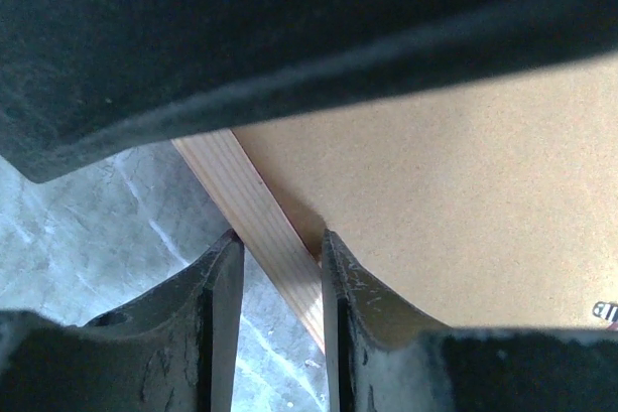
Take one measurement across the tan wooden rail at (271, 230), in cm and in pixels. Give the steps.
True span ≈ 1.5 cm
Edge pixels: (247, 247), (288, 219)
Span in the image = sqrt((288 - 247)^2 + (247 - 219)^2) = 50 px
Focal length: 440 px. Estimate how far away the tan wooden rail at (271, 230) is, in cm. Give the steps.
Distance from the camera = focal length * true span / span in the image = 440 * 1.5 / 50 = 13.2 cm
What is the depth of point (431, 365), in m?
0.034
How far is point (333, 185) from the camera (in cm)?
14.8
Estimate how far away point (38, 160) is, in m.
0.061
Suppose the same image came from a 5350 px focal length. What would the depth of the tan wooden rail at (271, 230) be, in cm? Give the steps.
Distance from the camera = focal length * true span / span in the image = 5350 * 1.5 / 50 = 160.5 cm
